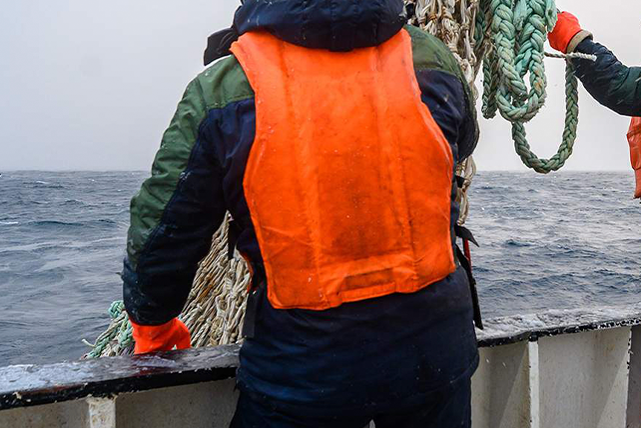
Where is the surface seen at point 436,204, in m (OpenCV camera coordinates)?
(0.26, -0.02, 1.39)

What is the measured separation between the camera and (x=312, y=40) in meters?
1.30

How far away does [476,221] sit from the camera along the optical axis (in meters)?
24.0

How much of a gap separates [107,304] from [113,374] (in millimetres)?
8570

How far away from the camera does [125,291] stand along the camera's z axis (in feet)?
5.06

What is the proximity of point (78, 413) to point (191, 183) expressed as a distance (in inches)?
25.9

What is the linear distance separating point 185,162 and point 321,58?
38cm

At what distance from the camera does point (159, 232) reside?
1.42 meters

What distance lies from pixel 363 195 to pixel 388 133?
0.46 feet

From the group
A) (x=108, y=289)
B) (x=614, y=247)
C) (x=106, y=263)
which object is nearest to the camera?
(x=108, y=289)

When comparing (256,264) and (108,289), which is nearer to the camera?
(256,264)

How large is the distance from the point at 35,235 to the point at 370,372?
19.1 meters

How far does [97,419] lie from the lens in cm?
143

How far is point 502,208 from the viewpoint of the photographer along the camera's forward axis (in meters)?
31.8

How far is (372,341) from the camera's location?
1.35 meters

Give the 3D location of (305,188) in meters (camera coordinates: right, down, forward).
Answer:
(-0.03, -0.05, 1.26)

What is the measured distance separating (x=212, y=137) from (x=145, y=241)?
12.1 inches

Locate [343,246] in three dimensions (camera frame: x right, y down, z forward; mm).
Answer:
(48, 69, 1310)

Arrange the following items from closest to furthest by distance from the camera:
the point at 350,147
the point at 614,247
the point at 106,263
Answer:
1. the point at 350,147
2. the point at 106,263
3. the point at 614,247

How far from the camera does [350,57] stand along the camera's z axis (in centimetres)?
133

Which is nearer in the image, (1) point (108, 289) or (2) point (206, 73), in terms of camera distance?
(2) point (206, 73)

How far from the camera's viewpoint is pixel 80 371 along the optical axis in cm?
150

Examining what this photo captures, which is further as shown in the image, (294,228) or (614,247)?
(614,247)
